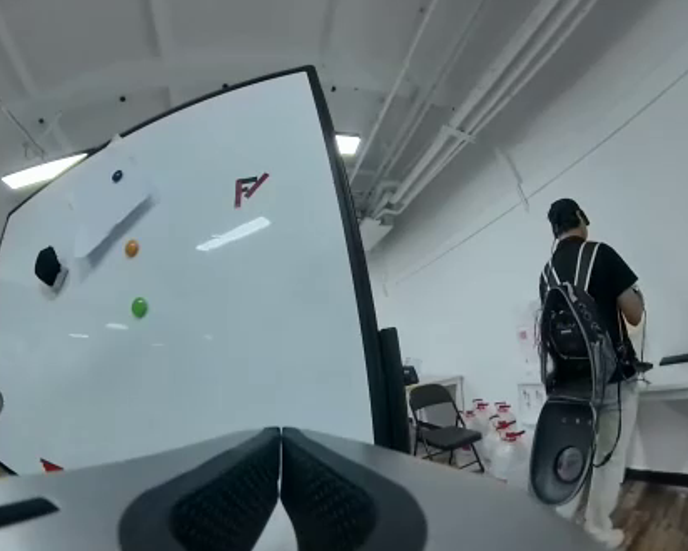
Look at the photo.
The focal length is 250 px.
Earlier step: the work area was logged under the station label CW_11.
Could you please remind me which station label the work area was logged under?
The work area was logged under the station label CW_11.
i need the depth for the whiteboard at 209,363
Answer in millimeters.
292
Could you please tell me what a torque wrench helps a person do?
It helps a person tighten a bolt or nut to a specific torque.
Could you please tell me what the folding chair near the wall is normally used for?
It is normally used as a portable seat that can be folded away when not needed.
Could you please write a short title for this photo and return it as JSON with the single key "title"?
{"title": "Gripper View of a Workspace"}
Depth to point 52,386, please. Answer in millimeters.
261
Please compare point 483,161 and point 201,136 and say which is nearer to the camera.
point 201,136
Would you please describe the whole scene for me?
A large, glossy white board with a dark frame fills much of the view, with a sheet of paper and several colored round pieces on it. To the right, a person in a black cap and black T-shirt stands facing away, wearing a backpack, near a folding chair and some clear containers with red tops. The room has white walls, exposed pipes along the ceiling and bright lights, and the dark gripper jaws appear at the bottom.
